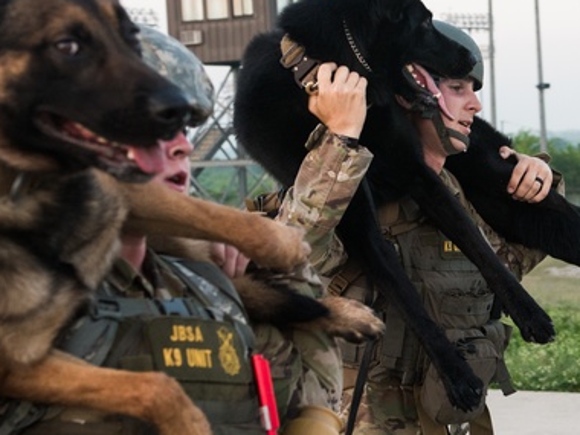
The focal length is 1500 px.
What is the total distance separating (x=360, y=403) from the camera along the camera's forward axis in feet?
12.1

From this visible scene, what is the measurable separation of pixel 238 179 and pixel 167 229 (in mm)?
45267

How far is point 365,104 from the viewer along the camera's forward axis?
11.5ft

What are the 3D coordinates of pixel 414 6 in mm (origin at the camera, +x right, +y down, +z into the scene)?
(301, -511, 3631)

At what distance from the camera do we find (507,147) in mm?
4075

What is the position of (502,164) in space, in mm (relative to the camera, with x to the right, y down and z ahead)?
(572, -144, 4011)

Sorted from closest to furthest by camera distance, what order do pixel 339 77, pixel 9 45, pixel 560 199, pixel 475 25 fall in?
pixel 9 45 < pixel 339 77 < pixel 560 199 < pixel 475 25

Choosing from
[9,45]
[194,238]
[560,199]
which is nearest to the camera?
[9,45]

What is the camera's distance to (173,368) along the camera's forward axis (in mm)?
2218

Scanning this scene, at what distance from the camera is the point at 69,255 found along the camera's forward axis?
2.08 metres

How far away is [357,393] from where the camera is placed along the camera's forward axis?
353cm

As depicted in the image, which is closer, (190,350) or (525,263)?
(190,350)

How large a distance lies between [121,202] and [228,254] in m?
0.42

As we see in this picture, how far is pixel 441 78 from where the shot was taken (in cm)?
377

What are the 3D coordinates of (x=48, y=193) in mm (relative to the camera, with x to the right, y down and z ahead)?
(-325, -33, 2075)

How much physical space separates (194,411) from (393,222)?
177 centimetres

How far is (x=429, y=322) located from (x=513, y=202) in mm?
683

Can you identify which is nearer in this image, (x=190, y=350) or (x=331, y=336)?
(x=190, y=350)

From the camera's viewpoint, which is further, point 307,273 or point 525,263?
point 525,263

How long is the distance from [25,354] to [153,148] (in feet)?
1.07

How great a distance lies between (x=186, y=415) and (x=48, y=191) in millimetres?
362

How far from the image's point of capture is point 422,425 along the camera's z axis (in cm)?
370

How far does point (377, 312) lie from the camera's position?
145 inches
